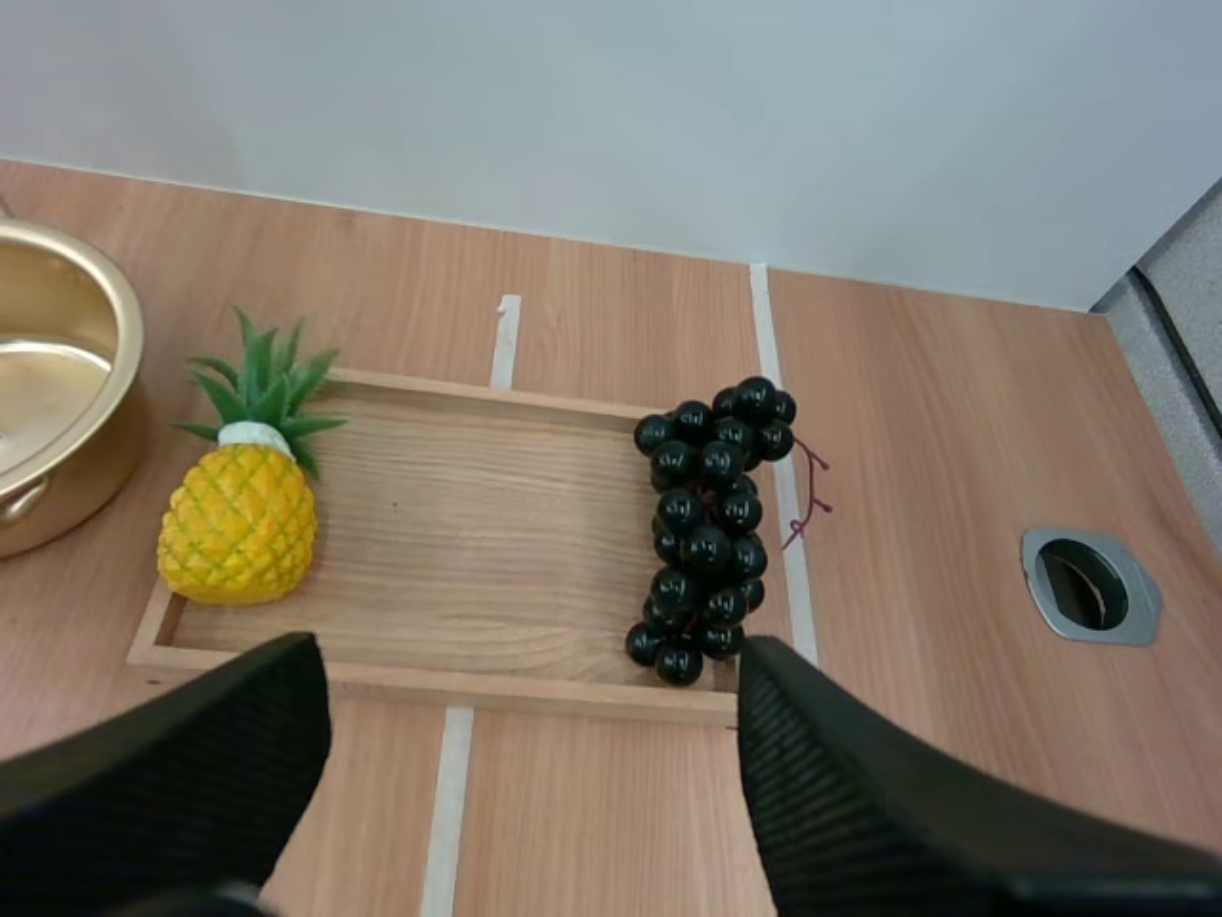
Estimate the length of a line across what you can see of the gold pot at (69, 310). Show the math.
Real size ≈ 13.0 cm
Edges: (72, 239), (72, 526)
Size in the image = 526 - 239 = 287 px
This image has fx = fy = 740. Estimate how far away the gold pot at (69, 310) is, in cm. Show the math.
Depth = focal length * real size / size in the image = 740 * 13.0 / 287 = 33.5 cm
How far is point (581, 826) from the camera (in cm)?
31.1
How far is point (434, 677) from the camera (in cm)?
31.2
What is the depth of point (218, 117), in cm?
42.8
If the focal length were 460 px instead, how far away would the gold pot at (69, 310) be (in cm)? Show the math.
Depth = focal length * real size / size in the image = 460 * 13.0 / 287 = 20.8 cm
